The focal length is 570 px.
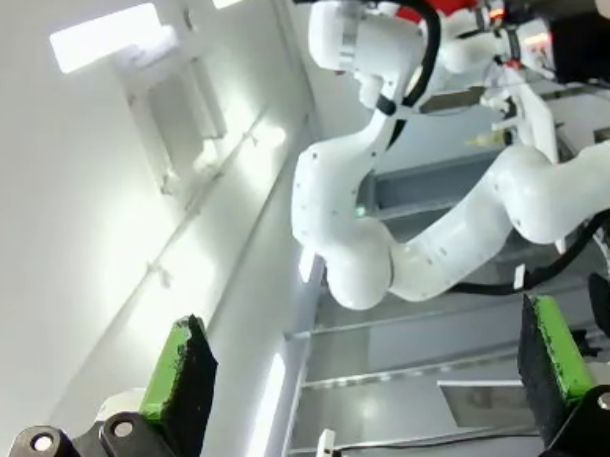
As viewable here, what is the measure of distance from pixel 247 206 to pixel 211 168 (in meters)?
0.508

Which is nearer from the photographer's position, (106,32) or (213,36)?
(106,32)

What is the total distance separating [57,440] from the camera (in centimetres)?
9.6

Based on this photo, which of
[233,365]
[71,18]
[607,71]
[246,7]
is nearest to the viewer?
[607,71]

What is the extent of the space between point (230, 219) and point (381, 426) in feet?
5.778

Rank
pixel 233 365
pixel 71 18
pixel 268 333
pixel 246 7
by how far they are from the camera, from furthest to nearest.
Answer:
pixel 246 7, pixel 268 333, pixel 233 365, pixel 71 18

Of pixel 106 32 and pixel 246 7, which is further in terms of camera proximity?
pixel 246 7

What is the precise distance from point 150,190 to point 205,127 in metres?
0.916

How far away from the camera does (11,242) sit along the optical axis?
2165 mm

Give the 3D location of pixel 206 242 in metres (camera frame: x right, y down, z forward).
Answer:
(-0.631, 0.095, 3.646)

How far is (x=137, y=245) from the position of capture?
297.4cm

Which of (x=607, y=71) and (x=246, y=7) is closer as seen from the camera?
(x=607, y=71)

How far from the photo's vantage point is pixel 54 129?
2518 mm

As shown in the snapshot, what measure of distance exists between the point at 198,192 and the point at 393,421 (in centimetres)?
200.4

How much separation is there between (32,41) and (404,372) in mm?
3209

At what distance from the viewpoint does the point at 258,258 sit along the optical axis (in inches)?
165.05

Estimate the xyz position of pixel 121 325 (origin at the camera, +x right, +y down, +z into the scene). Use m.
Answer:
(-0.906, 0.488, 2.715)

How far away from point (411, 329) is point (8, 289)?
3.095 metres

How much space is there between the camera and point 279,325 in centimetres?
422.9

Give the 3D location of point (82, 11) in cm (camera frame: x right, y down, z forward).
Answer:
(-123.2, -115.4, 280.8)

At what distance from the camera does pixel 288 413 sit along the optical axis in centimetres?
390.9

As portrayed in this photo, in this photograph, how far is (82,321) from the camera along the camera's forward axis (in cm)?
247.5

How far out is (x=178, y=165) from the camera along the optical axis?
355.1 cm
